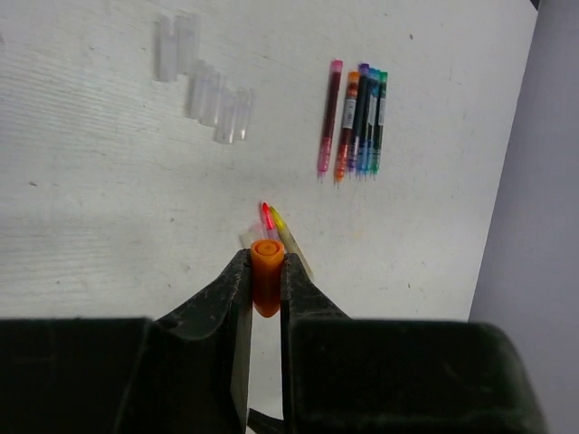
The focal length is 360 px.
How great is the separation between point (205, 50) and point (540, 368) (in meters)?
0.810

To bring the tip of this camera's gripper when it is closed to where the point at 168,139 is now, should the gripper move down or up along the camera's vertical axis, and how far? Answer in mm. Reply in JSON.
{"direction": "up", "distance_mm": 77}

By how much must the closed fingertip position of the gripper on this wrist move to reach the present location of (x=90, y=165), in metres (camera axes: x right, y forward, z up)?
(-0.123, 0.086, 0.054)

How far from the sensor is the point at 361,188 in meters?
0.425

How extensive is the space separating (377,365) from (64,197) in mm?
251

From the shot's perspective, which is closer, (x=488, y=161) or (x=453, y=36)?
(x=453, y=36)

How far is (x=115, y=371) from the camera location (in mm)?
31

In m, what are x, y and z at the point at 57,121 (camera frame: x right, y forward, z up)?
(-0.140, 0.219, 0.062)

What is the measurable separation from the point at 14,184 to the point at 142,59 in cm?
11.5

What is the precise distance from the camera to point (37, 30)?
204 millimetres

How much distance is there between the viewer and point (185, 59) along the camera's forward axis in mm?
261

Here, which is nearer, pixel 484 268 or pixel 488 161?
pixel 488 161

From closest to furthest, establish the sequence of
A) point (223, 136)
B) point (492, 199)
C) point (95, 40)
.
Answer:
point (95, 40) → point (223, 136) → point (492, 199)

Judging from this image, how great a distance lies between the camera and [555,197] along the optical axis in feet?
2.178

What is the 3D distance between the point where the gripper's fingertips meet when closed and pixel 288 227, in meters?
0.214

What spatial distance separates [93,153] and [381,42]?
32.3 centimetres

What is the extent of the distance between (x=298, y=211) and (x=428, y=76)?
0.274 m

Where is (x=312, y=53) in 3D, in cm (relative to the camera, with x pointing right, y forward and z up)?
(2.8, 33.6, 15.9)

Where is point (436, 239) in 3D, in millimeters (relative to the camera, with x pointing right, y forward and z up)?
(251, 577, -31)

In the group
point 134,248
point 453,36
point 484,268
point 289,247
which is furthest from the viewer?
point 484,268

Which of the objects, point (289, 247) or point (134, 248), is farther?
point (289, 247)

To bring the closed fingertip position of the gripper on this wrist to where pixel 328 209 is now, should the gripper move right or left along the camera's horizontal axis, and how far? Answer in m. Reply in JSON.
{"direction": "right", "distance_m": 0.056}

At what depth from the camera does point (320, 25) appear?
1.098 ft

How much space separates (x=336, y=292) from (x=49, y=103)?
34.3cm

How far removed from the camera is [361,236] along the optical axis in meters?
0.444

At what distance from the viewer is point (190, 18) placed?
257 mm

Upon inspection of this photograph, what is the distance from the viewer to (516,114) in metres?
0.710
